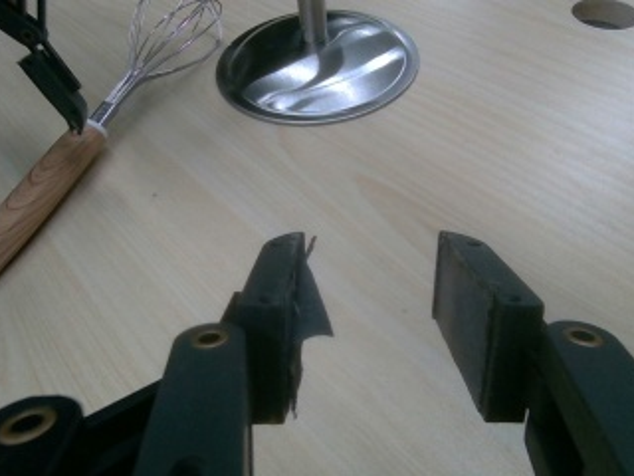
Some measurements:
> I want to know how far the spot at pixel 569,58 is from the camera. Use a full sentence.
The distance from the camera to the spot at pixel 569,58 is 0.291 m.
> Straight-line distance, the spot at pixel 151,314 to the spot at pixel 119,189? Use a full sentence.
distance from the spot at pixel 151,314 to the spot at pixel 119,189 is roughly 0.091 m
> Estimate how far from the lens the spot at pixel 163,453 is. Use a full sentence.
The spot at pixel 163,453 is at a depth of 0.049 m.
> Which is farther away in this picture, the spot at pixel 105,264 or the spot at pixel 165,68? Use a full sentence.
Of the spot at pixel 105,264 and the spot at pixel 165,68, the more distant from the viewpoint is the spot at pixel 165,68.
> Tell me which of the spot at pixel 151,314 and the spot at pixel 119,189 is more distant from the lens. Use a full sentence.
Between the spot at pixel 151,314 and the spot at pixel 119,189, the one lying at greater depth is the spot at pixel 119,189.
